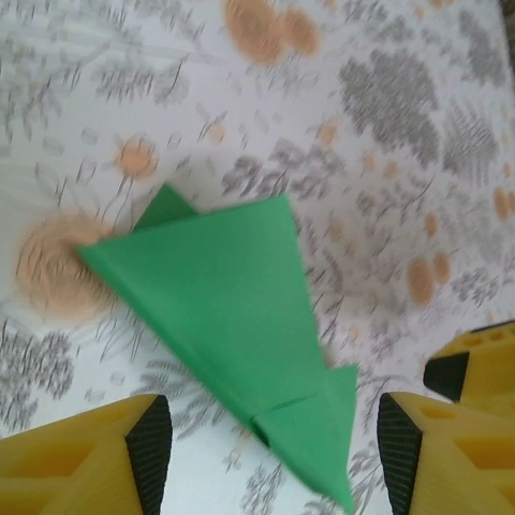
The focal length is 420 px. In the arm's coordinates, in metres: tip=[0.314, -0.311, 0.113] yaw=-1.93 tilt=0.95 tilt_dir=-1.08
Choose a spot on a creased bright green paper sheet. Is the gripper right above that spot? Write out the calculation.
Creased bright green paper sheet: pixel (214, 279)
Spot straight below the gripper: (108, 384)
Error right in the picture ~ 0.040 m
Error up in the picture ~ 0.044 m
Picture right, in the arm's axes = (cos(yaw), sin(yaw)) = (cos(-1.93), sin(-1.93)) = (-0.352, -0.936)
Picture up, in the arm's axes = (-sin(yaw), cos(yaw)) = (0.936, -0.352)
Move = error right * picture right + error up * picture up = 0.040 * (-0.352, -0.936) + 0.044 * (0.936, -0.352) = (0.027, -0.053) m
New position = tip + move = (0.314, -0.311) + (0.027, -0.053) = (0.341, -0.364) m
Length of the move = sqrt(0.027**2 + (-0.053)**2) = 0.059 m
Lined up (within 0.02 m)? 0.059 >= 0.02, so no
